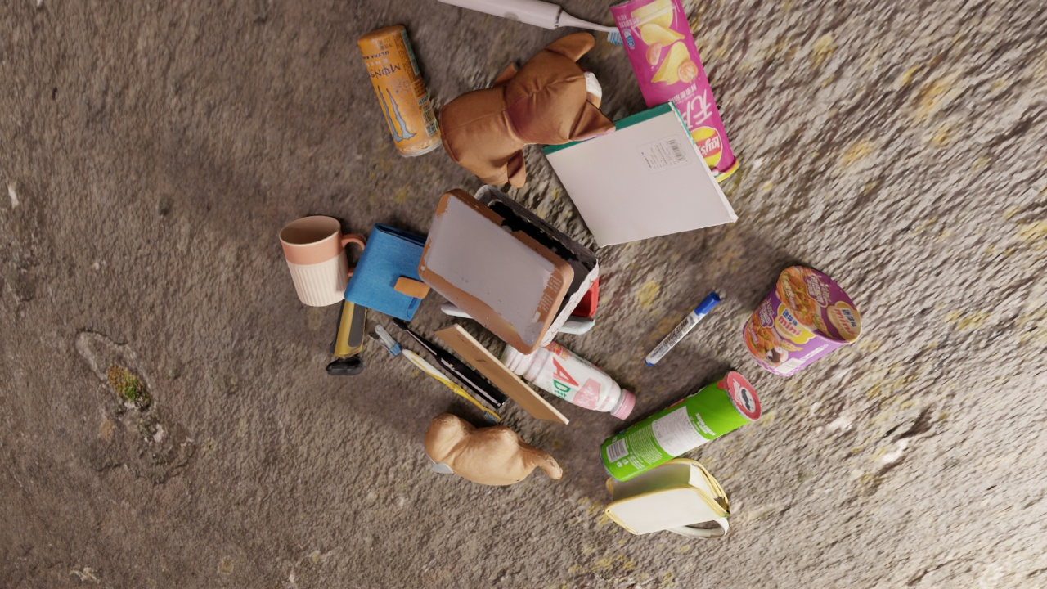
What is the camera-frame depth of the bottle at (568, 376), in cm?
106.1
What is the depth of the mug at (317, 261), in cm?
107.4
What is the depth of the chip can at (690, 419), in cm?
104.9
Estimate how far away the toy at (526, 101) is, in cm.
83.7
